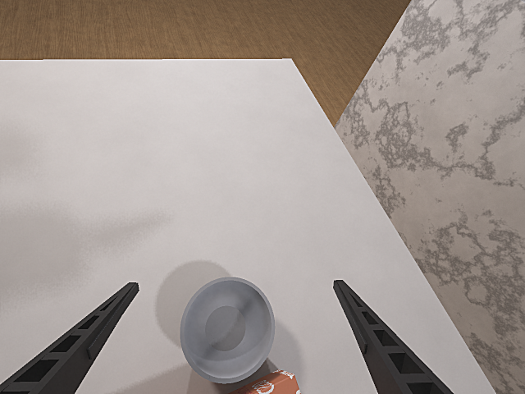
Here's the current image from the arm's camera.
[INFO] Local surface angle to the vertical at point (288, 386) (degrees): 90
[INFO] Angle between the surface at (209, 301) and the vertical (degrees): 36
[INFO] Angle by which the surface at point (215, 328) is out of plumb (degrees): 90
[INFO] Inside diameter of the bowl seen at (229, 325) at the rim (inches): 2.9
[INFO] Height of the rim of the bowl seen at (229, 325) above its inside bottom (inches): 1.5
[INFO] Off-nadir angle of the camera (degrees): 33
